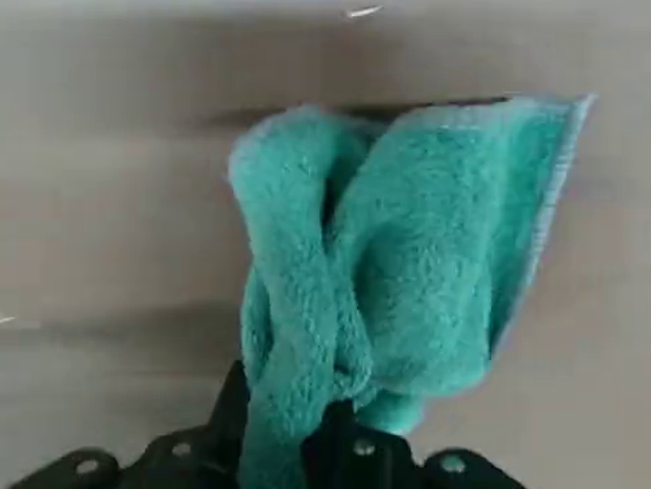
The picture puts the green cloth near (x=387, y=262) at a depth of 5.2 in.
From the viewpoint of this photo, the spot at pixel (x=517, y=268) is 6.0 in away.
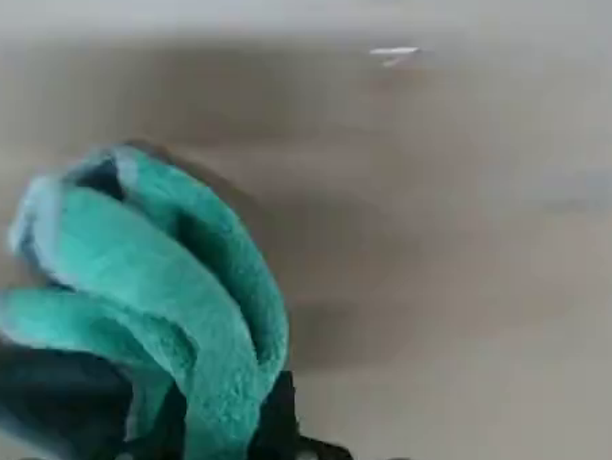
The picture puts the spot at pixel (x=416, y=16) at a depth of 6.3 in.
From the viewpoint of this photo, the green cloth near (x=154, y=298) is 4.9 in away.
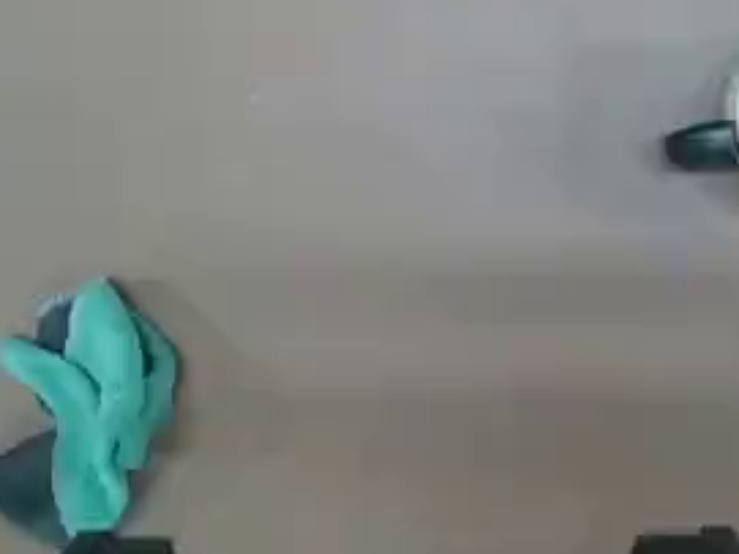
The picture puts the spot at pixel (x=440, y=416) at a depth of 23.0 in.
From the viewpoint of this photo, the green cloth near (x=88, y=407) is 22.7 in away.
